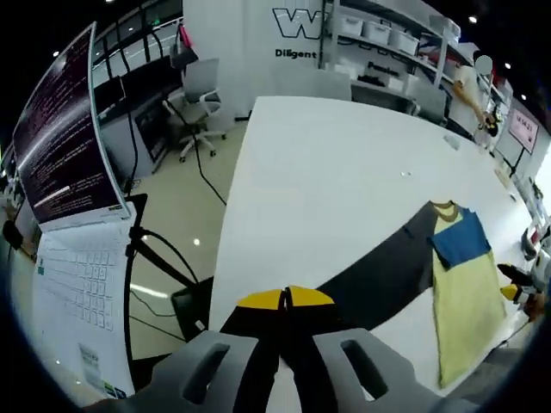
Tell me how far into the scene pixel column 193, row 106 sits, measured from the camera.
160.3 cm.
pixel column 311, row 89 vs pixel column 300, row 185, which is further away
Pixel column 311, row 89.
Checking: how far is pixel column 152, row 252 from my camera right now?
42.1 cm.
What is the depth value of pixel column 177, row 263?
105.4 cm.
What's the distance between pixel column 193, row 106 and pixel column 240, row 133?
66.9 cm.
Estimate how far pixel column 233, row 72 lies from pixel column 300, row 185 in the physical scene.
212.5 cm.
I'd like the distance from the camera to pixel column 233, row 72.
170.6 cm.
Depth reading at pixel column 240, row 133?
202.5 cm.
